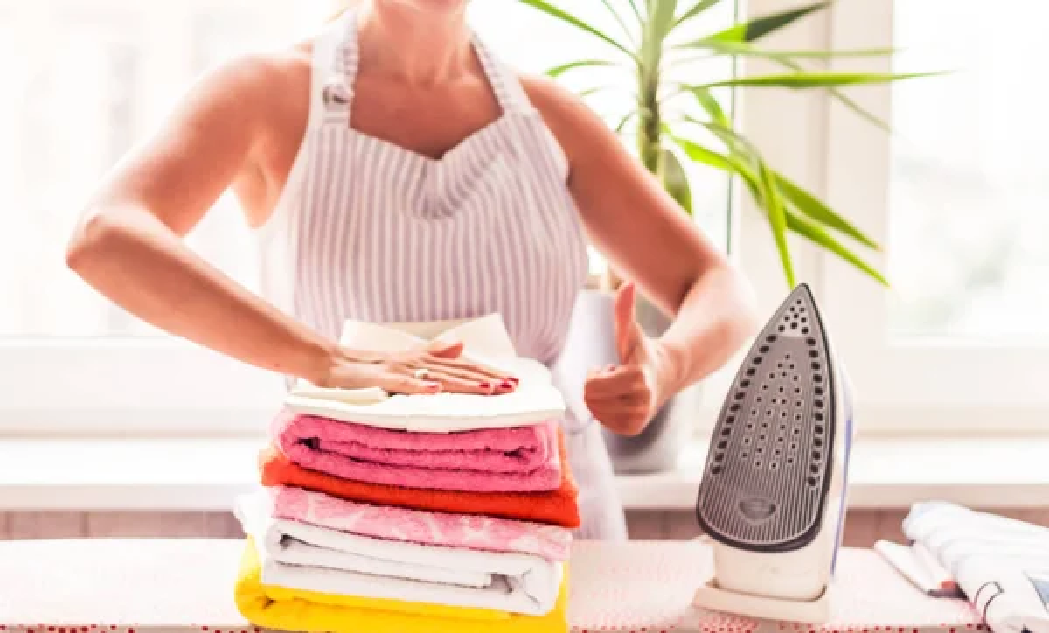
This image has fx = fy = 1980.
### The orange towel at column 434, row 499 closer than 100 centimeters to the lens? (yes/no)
no

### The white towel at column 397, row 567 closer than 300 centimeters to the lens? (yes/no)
yes

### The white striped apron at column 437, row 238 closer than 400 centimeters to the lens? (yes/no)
yes

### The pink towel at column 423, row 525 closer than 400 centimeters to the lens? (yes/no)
yes

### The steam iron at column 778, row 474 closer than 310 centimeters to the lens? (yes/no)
yes

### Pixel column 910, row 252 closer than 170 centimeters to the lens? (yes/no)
no

